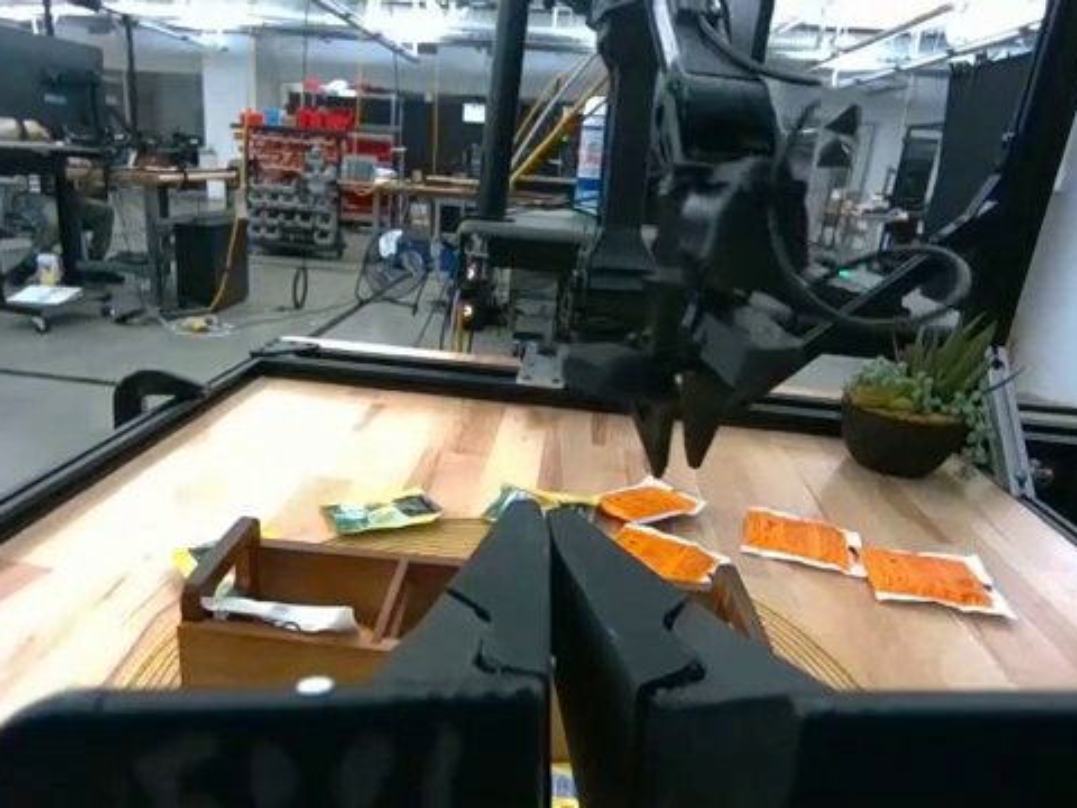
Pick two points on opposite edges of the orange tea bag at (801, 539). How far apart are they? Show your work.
Physical size ≈ 8.5 cm
Edge pixels: (746, 528), (858, 552)
Size in pixels = √((858 − 746)² + (552 − 528)²) = 115 px
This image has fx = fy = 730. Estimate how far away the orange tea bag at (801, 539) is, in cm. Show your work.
Distance from the camera = focal length × physical size / size in pixels = 730 × 8.5 / 115 = 54.0 cm
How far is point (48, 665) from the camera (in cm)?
38.0
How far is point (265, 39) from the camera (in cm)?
429.4
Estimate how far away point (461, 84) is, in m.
4.331
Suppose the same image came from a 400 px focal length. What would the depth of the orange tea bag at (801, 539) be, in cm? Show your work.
Distance from the camera = focal length × physical size / size in pixels = 400 × 8.5 / 115 = 29.6 cm
